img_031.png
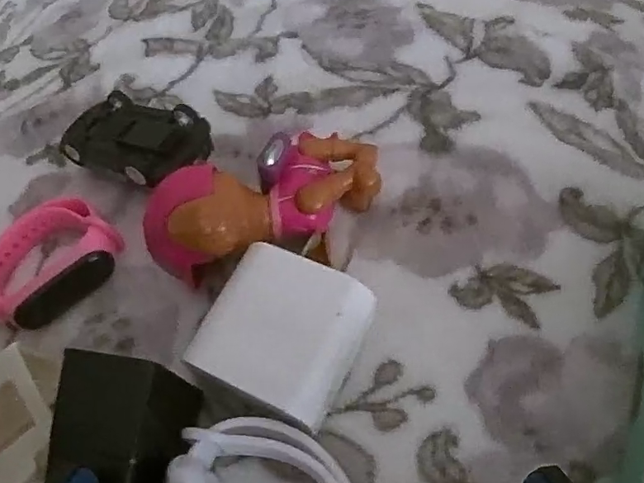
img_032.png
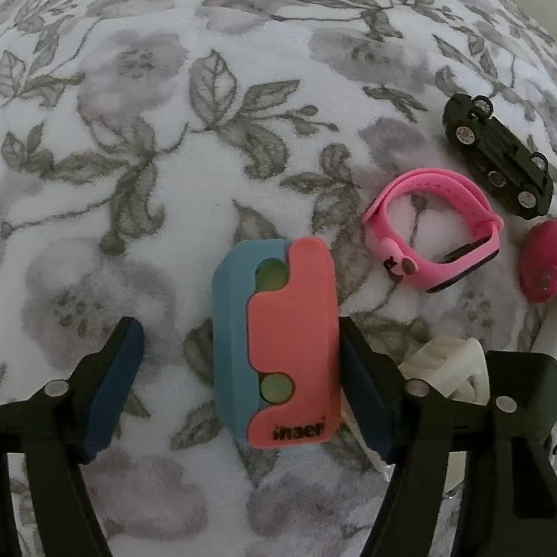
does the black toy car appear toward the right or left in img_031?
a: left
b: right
a
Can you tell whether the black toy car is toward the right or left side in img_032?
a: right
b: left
a
